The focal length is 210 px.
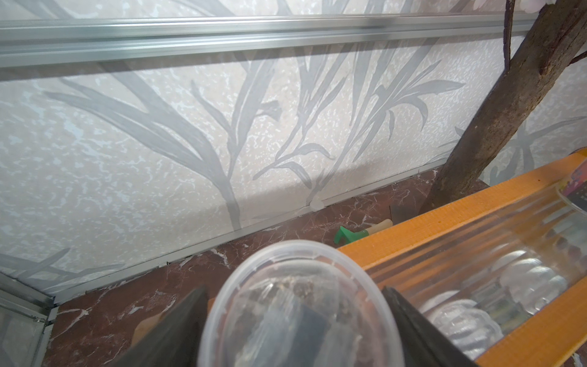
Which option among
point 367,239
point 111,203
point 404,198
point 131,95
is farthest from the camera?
point 404,198

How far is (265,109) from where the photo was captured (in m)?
0.369

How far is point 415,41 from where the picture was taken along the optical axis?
413mm

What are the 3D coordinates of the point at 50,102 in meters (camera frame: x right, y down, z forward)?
(-0.287, -0.089, 0.244)

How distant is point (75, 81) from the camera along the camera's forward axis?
242 millimetres

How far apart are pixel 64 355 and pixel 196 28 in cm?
51.4

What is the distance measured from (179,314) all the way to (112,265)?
0.505 m

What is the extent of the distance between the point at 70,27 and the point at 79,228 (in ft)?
0.994

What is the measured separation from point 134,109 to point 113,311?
0.350 m

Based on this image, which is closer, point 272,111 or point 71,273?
point 272,111

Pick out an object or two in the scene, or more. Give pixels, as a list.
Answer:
- clear lidded cup [298, 305]

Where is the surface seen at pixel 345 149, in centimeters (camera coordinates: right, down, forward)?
(13.6, -7.8, 52.5)

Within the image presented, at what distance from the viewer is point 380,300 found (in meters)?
0.079

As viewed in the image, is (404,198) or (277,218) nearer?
(277,218)

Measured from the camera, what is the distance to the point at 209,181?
1.345 ft

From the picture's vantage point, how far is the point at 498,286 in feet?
0.740

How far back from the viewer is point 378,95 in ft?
1.517

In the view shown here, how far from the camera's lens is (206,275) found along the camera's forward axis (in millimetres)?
430
